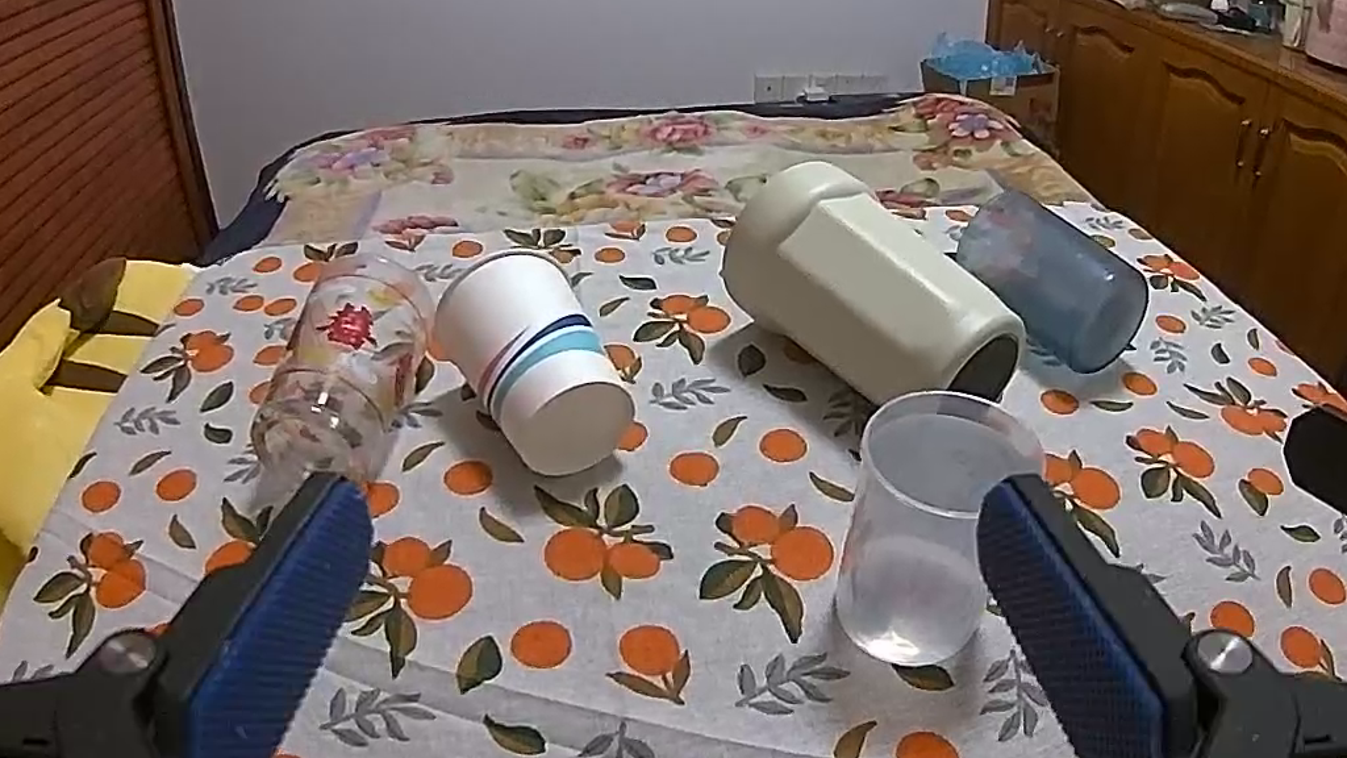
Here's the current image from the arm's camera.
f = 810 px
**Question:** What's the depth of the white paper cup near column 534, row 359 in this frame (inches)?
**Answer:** 12.5 inches

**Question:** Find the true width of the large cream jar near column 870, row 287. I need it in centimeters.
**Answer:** 7.5 centimeters

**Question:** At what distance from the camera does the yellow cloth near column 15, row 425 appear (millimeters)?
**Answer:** 419 millimeters

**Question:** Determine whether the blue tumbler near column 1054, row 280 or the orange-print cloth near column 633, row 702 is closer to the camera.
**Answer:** the orange-print cloth

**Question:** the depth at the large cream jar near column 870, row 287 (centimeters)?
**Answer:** 34.5 centimeters

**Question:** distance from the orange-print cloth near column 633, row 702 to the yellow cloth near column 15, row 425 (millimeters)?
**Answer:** 492 millimeters

